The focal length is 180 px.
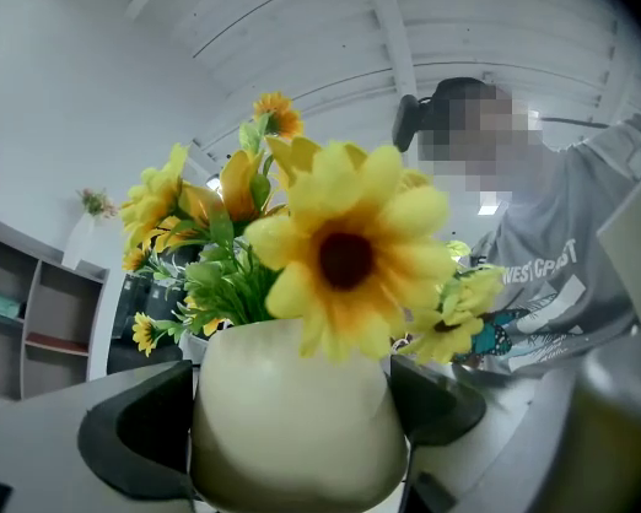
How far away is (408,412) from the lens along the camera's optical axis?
5.8 centimetres

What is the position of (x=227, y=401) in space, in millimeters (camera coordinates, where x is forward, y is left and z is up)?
(49, 31, -51)

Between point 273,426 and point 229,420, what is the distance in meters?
0.02

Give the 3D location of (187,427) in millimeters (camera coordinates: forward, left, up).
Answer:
(48, 55, -74)

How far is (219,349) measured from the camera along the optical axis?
65 millimetres

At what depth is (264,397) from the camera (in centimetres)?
4.8

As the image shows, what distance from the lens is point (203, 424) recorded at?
0.150 feet

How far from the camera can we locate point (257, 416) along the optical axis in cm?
4.5

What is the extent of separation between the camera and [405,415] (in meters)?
0.06

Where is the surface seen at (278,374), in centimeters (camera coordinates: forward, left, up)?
(5.3, 1.3, -3.9)

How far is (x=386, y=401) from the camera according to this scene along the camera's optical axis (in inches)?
2.39

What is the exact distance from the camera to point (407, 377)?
0.07 m

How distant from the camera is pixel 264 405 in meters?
0.05

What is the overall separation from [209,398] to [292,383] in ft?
0.12
